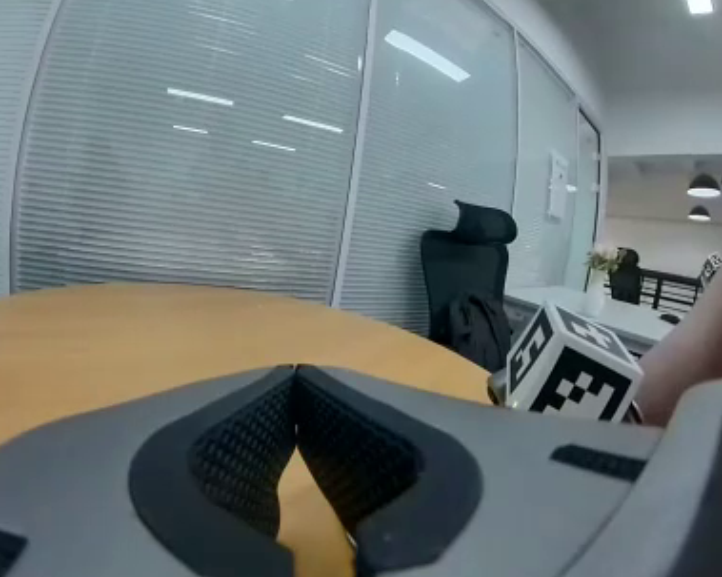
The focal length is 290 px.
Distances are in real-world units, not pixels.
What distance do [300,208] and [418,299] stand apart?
65.9 centimetres

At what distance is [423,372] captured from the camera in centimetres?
55.5

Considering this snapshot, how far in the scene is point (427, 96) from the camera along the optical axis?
1.04m

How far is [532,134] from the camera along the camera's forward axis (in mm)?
1560

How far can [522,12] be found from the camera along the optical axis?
1370 mm

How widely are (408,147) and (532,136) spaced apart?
109.2 centimetres

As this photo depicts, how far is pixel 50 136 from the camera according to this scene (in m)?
0.41

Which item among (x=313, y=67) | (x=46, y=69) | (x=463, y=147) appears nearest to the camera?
(x=46, y=69)

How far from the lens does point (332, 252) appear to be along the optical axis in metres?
0.99

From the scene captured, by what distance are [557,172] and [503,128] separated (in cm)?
79.0

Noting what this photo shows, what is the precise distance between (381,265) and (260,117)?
2.268ft

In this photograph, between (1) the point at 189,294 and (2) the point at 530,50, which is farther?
(2) the point at 530,50

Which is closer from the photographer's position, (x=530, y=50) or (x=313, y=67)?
(x=313, y=67)

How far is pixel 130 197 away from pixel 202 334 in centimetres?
47.8

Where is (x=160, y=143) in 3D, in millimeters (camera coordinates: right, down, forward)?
(-546, -390, 599)

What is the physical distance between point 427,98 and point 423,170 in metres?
0.31

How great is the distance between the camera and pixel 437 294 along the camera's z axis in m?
1.15

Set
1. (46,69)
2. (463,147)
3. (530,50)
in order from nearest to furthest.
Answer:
(46,69) < (463,147) < (530,50)

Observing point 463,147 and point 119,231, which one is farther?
point 463,147

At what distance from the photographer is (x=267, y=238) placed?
85.7 cm

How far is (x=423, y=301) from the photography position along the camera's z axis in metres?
1.29

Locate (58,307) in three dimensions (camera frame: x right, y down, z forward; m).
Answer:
(-0.598, 0.074, 0.391)

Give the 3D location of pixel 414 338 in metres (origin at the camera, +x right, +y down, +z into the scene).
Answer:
(0.131, 0.122, 0.729)
